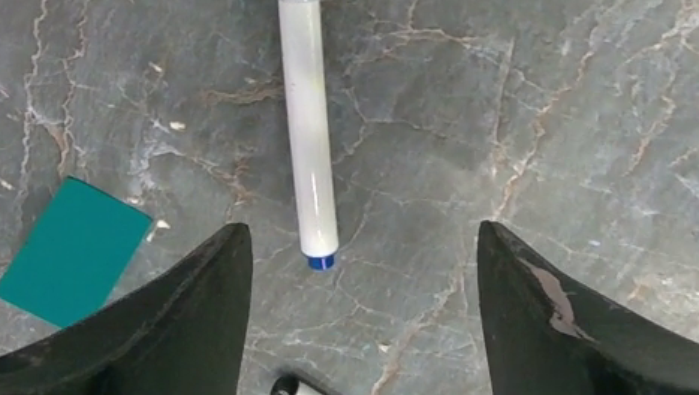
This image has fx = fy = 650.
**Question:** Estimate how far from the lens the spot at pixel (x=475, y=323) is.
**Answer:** 19.1 cm.

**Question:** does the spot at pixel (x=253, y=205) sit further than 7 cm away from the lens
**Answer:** yes

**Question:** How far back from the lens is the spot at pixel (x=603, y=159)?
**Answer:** Maybe 16.0 cm.

